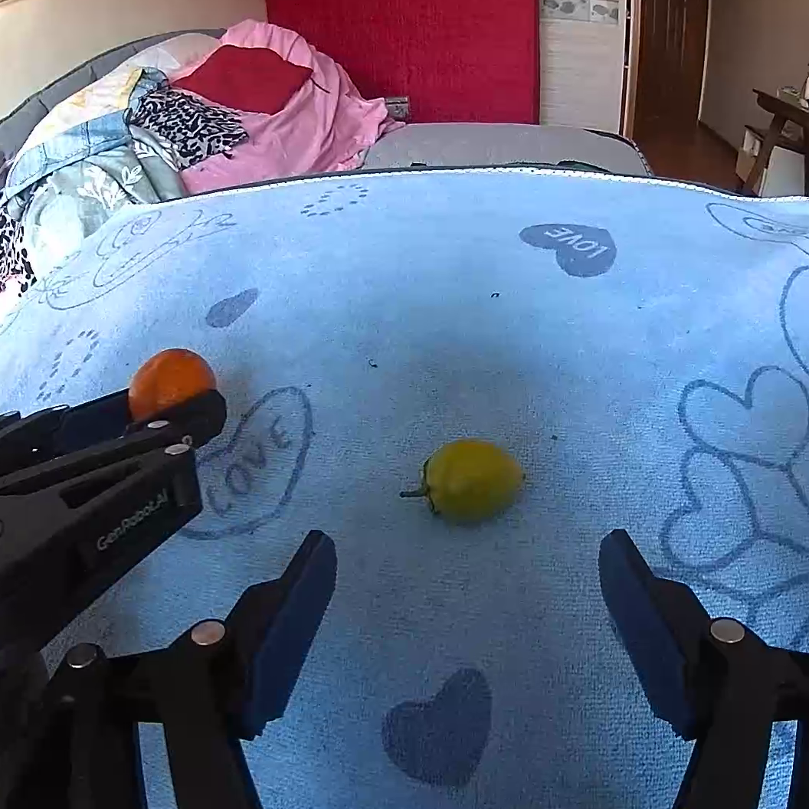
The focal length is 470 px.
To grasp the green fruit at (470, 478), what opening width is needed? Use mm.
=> 31 millimetres
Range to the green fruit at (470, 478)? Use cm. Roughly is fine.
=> 15 centimetres
